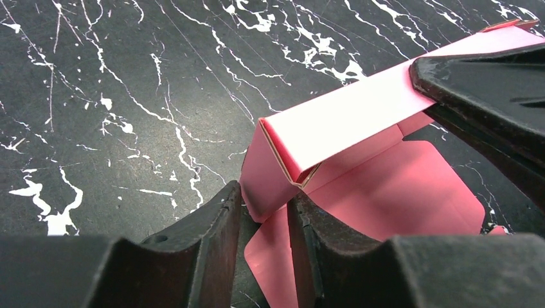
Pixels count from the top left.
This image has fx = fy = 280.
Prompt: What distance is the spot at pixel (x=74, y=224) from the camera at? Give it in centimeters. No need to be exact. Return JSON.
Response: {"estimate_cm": 14}

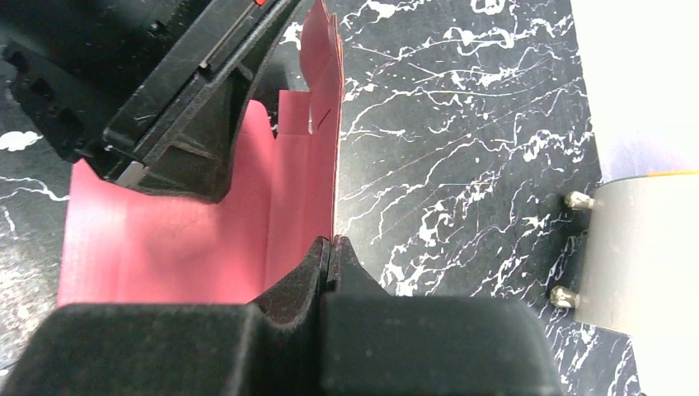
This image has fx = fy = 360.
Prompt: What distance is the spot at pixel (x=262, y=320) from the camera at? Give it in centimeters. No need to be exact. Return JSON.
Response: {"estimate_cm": 4}

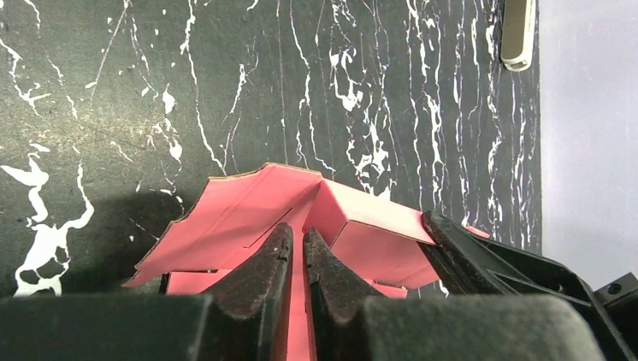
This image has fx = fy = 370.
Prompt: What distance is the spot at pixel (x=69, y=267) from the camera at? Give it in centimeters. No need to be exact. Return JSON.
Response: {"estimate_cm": 13}

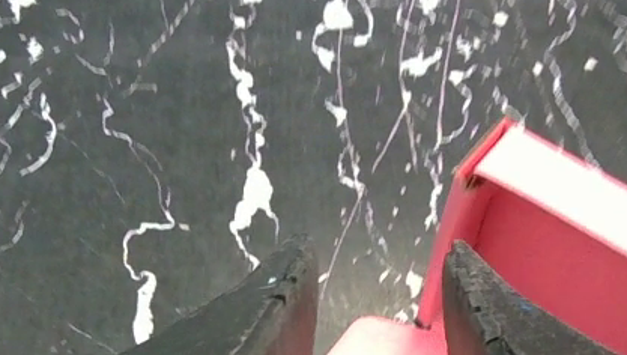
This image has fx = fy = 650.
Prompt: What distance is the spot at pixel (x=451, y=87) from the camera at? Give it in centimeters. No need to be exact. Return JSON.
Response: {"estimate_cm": 28}

